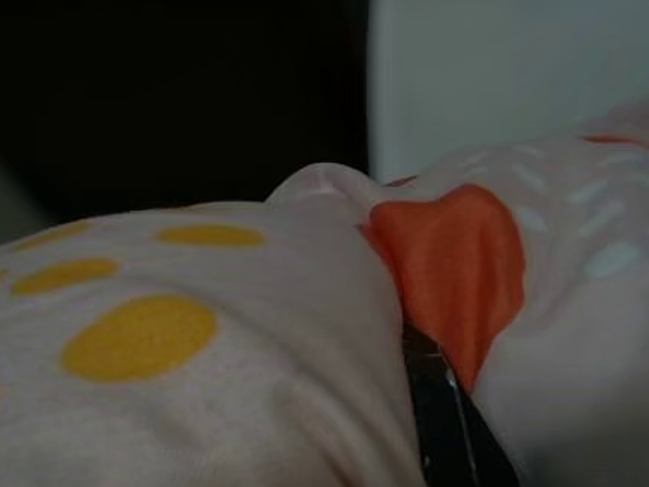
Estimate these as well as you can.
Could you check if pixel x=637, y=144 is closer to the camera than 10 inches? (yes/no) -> yes
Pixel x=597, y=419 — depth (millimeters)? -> About 78 millimeters.
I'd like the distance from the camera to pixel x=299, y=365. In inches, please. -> Maybe 2.4 inches.
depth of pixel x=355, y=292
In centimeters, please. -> 8.7 centimeters from the camera.
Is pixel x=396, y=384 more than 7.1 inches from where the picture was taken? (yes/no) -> no
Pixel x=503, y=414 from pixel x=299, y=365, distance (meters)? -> Close to 0.041 meters.
